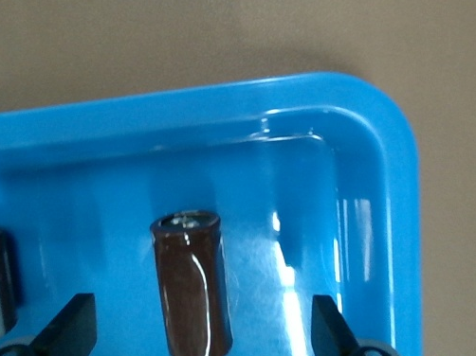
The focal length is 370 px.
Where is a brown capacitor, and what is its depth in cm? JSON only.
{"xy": [192, 288], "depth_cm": 14.8}
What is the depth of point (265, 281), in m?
0.177
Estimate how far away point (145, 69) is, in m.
0.161
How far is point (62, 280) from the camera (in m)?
0.179
